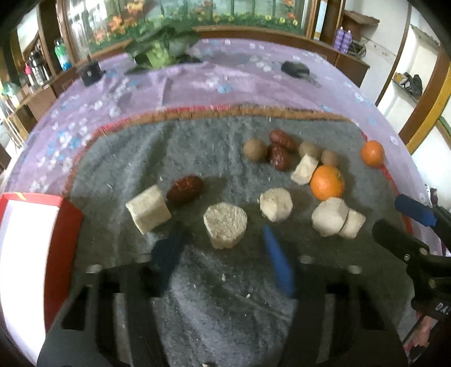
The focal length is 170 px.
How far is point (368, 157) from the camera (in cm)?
14.8
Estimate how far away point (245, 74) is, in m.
0.236
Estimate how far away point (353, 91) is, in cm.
27.8
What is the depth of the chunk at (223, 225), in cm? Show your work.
True span ≈ 2.9 cm
Endpoints: (207, 232), (247, 217)
Span in pixels = sqrt((247 - 207)^2 + (232 - 217)^2) = 43 px
Distance from the camera = focal length * true span / span in pixels = 170 * 2.9 / 43 = 11.5 cm
